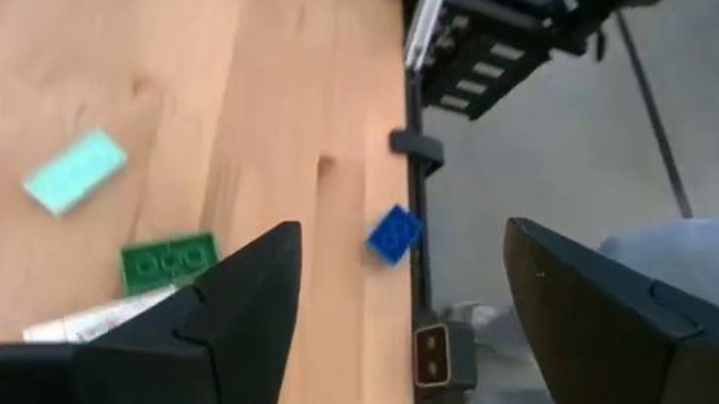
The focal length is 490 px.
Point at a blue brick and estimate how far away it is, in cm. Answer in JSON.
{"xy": [397, 233], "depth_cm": 42.3}
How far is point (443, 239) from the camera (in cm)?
144.3
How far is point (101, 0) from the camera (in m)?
0.44
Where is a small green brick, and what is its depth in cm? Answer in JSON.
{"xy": [166, 263], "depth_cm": 34.3}
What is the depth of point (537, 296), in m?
0.09
